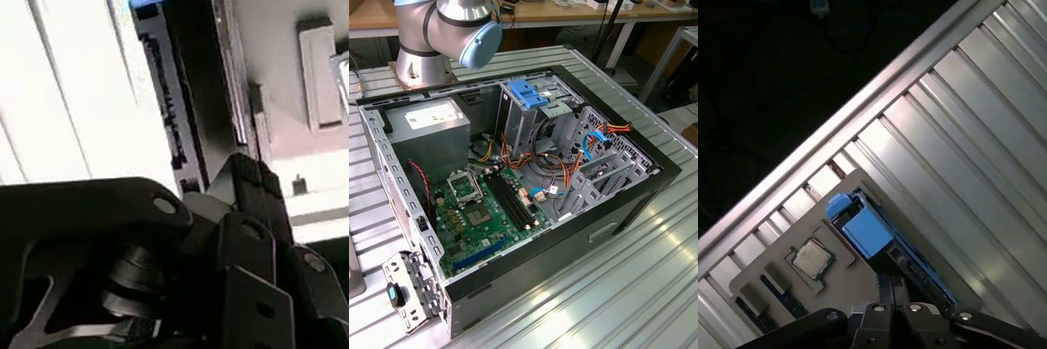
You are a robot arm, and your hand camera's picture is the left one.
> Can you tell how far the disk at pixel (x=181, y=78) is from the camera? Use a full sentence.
The range from the camera to the disk at pixel (x=181, y=78) is 17 cm.
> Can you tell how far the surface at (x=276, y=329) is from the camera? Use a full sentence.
The range from the camera to the surface at (x=276, y=329) is 9 cm.
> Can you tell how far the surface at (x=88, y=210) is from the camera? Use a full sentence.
The range from the camera to the surface at (x=88, y=210) is 10 cm.
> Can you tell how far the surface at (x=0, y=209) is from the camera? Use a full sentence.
The range from the camera to the surface at (x=0, y=209) is 9 cm.
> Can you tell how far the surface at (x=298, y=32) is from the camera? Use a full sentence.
The range from the camera to the surface at (x=298, y=32) is 30 cm.
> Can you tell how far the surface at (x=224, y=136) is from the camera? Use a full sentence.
The range from the camera to the surface at (x=224, y=136) is 17 cm.
